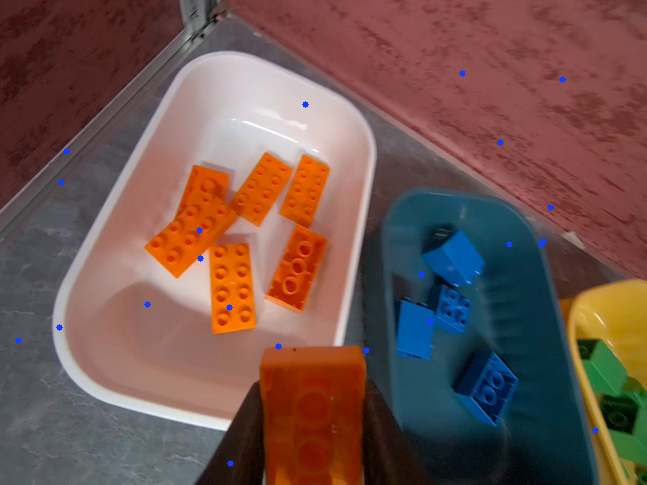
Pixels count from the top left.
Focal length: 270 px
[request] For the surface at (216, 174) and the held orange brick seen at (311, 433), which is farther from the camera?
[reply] surface at (216, 174)
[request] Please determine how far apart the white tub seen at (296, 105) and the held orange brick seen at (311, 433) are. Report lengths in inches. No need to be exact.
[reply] 9
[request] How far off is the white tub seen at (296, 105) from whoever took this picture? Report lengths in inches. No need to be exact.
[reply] 10
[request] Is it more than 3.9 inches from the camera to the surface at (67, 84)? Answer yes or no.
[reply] yes
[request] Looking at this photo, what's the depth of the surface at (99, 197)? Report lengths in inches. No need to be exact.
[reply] 9
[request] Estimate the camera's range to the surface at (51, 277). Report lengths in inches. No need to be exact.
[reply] 8
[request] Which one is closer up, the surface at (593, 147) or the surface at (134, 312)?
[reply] surface at (134, 312)
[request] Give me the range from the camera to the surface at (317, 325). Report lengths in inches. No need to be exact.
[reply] 8
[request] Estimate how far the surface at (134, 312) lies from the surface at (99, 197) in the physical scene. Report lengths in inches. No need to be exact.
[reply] 4
